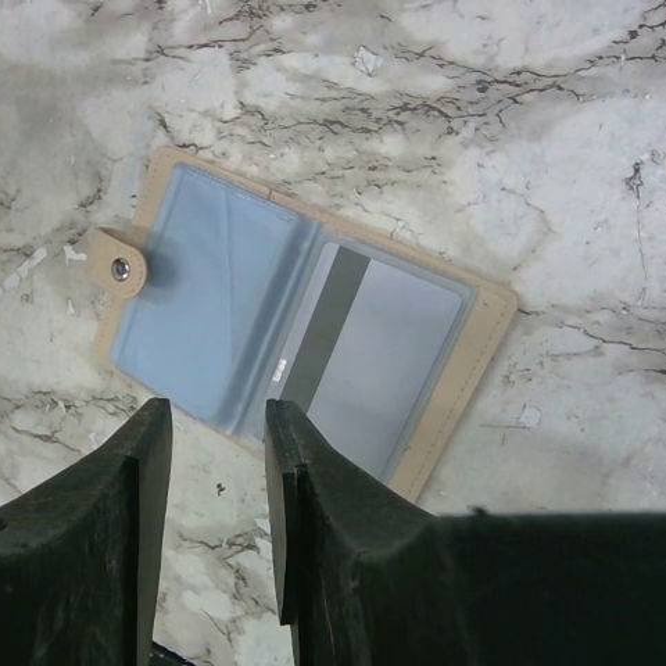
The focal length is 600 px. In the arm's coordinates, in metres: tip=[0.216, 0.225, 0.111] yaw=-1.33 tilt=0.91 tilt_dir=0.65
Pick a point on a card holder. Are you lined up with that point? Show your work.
Card holder: at (289, 308)
Spot straight below the gripper: (338, 368)
Gap right in the image ≈ -0.018 m
Gap up in the image ≈ 0.023 m
Image right, in the arm's axes = (cos(yaw), sin(yaw)) = (cos(-1.33), sin(-1.33)) = (0.238, -0.971)
Image up, in the arm's axes = (-sin(yaw), cos(yaw)) = (0.971, 0.238)
Move = gap right × image right + gap up × image up = -0.018 × (0.238, -0.971) + 0.023 × (0.971, 0.238) = (0.018, 0.023) m
Target = tip + move = (0.216, 0.225) + (0.018, 0.023) = (0.234, 0.248) m
Length of the move = √(0.018² + 0.023²) = 0.029 m
Lined up (within 0.02 m)? 0.029 ≥ 0.02, so no
